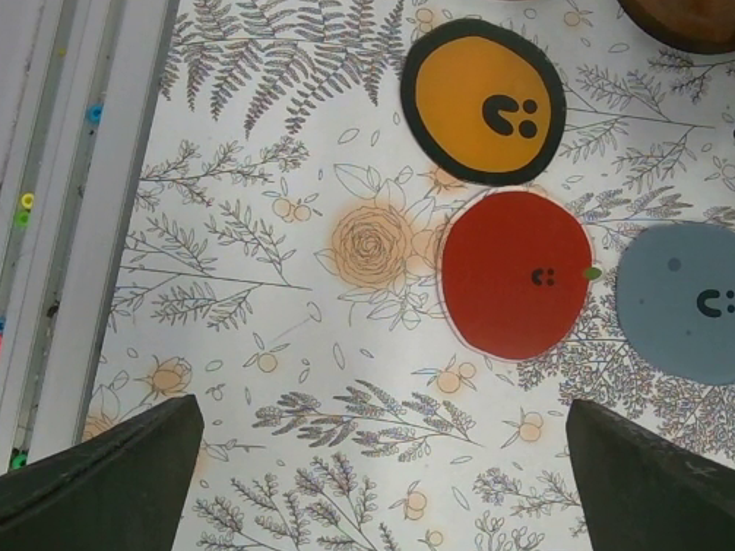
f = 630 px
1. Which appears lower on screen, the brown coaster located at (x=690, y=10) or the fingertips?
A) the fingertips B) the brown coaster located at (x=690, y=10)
A
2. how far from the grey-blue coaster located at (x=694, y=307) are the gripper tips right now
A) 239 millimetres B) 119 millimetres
A
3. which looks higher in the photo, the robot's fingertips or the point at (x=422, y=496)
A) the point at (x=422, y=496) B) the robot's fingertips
B
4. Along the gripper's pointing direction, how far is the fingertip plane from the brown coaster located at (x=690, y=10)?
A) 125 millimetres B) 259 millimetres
B
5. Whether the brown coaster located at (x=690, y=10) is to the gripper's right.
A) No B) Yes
B
